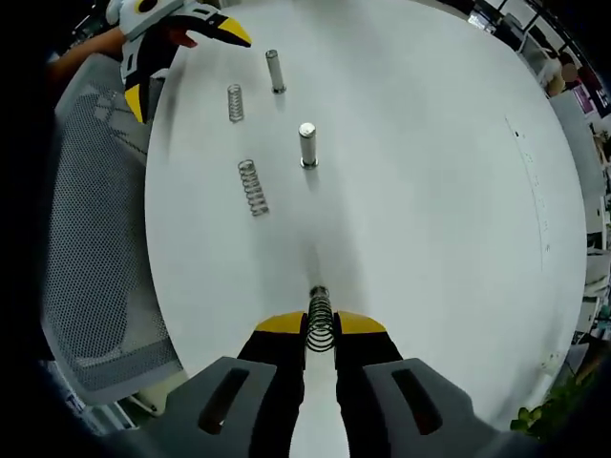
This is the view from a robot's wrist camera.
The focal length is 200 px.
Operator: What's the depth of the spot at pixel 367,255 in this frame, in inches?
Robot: ~7 inches
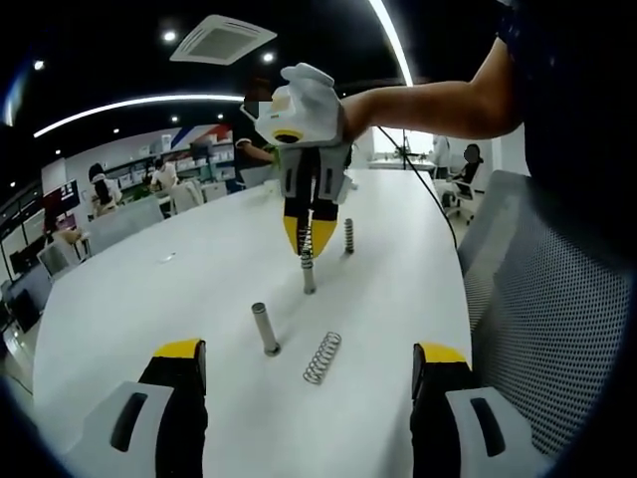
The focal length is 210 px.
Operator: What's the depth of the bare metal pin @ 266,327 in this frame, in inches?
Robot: ~7 inches
